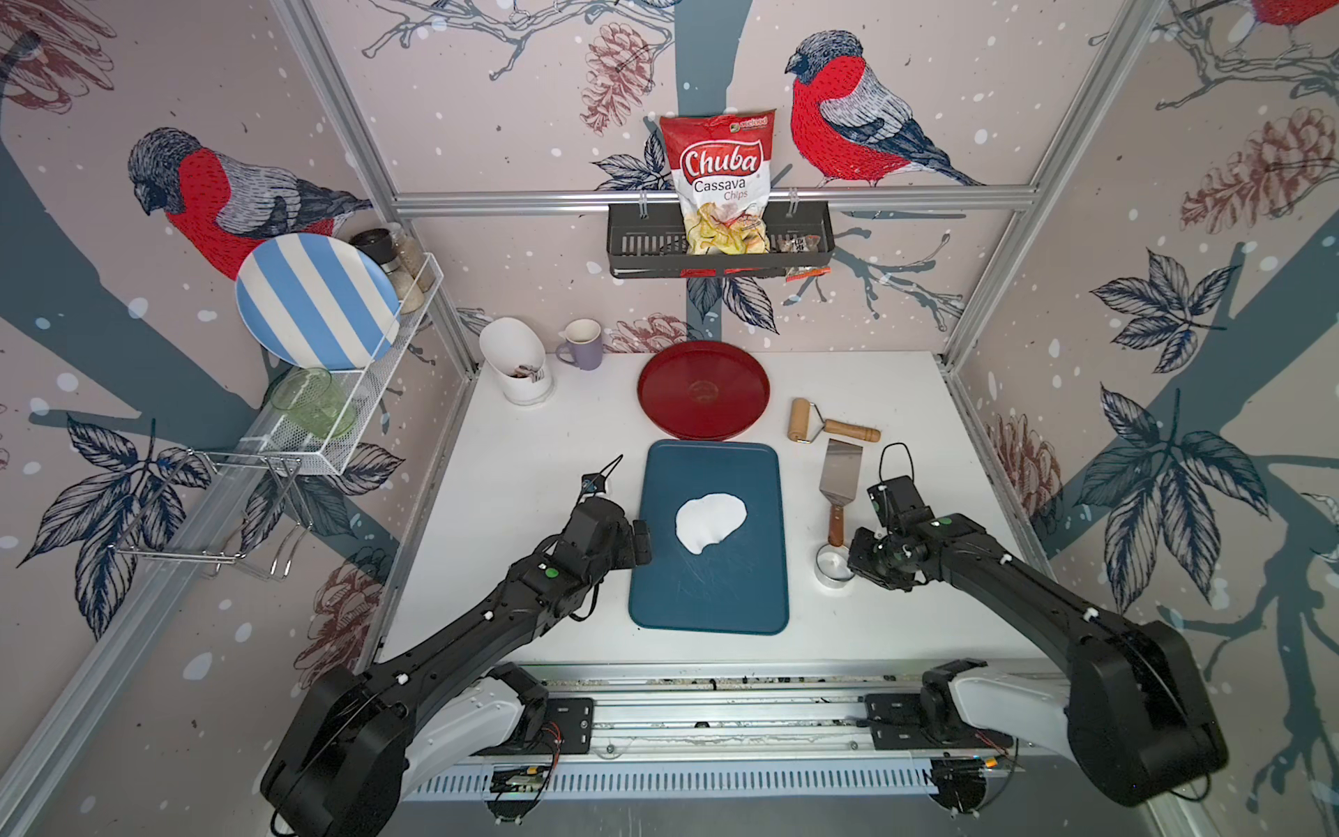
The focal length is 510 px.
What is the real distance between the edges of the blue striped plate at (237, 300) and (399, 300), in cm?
19.9
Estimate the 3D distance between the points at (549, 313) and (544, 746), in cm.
85.1
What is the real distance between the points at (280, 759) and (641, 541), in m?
0.455
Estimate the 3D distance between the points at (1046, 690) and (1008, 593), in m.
0.118
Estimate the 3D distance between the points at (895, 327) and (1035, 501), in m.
0.482
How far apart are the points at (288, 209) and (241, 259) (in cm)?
12.1
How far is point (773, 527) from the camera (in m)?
0.949
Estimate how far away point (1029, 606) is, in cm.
49.9
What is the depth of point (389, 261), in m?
0.811
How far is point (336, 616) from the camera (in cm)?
82.2
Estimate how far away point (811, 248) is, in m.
0.924
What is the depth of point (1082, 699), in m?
0.431
